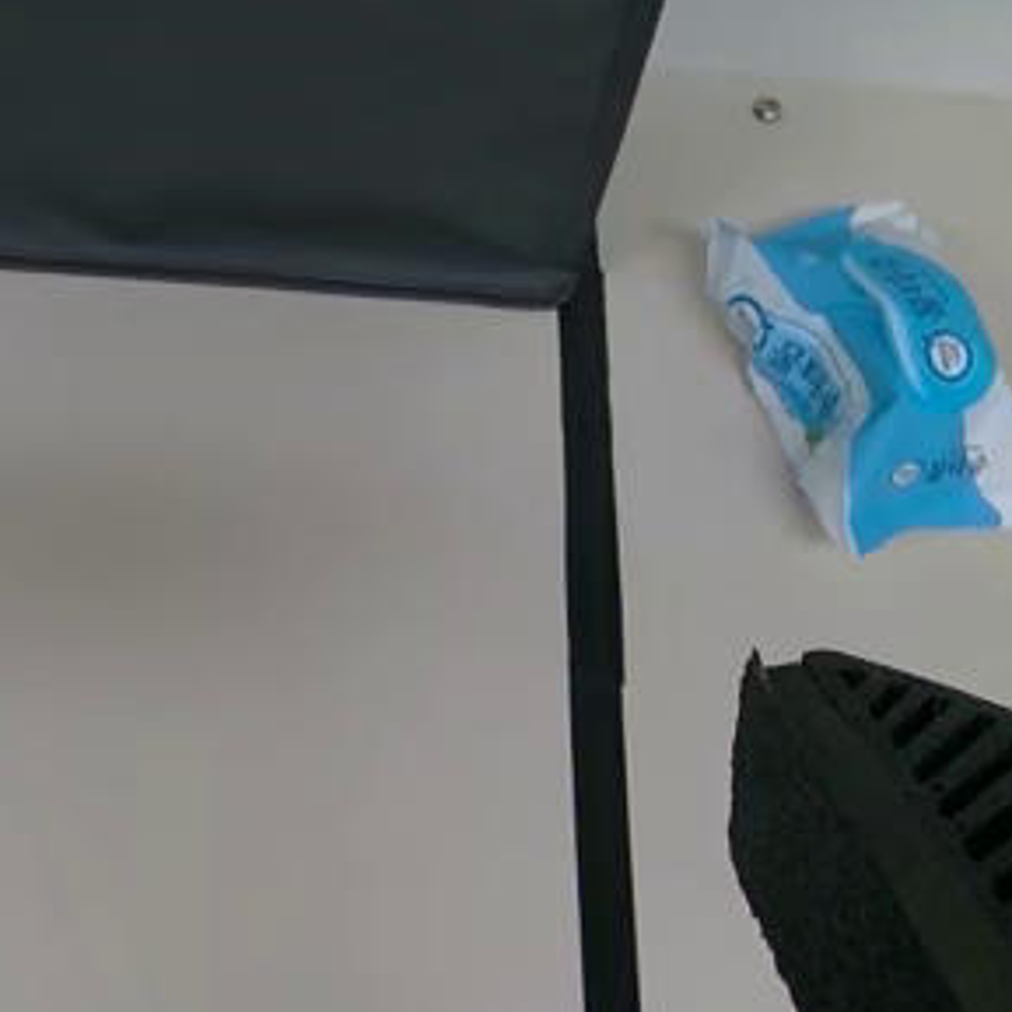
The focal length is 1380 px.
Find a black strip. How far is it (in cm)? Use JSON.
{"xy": [590, 477], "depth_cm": 50.6}
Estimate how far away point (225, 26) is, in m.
0.424
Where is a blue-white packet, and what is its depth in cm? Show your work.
Pixel: (887, 397)
Edges: (772, 417), (982, 328)
Size in pixels = √((982 - 772)² + (417 - 328)²) = 228 px
True size ≈ 7.9 cm
Distance from the camera = focal length · true size / size in pixels = 1380 · 7.9 / 228 = 47.8 cm
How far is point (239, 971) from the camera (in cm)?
42.0
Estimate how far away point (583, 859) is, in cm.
44.5
